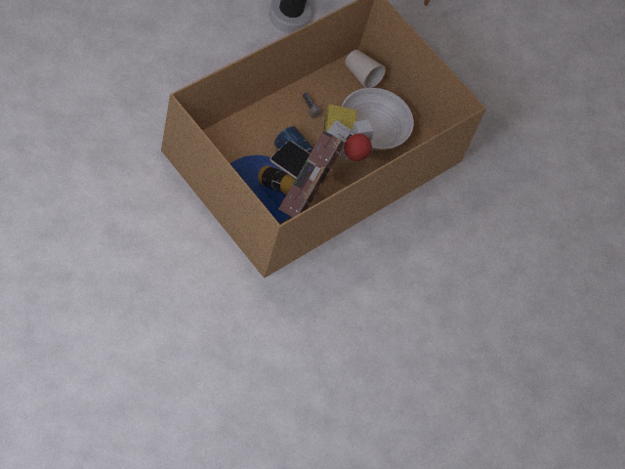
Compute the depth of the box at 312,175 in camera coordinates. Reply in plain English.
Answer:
3.19 m, roughly.
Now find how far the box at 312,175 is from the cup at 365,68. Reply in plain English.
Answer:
The distance is about 0.42 m.
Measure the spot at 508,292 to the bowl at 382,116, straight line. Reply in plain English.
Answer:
Somewhere around 0.54 m.
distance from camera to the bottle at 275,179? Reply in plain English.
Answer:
3.30 m.
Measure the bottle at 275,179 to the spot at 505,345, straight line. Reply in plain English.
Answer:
About 0.64 m.
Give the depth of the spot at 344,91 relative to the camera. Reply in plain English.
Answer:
3.57 m.
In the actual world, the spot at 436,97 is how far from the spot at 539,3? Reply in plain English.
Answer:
That's roughly 0.55 m.
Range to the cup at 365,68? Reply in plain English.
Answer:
Around 3.50 m.
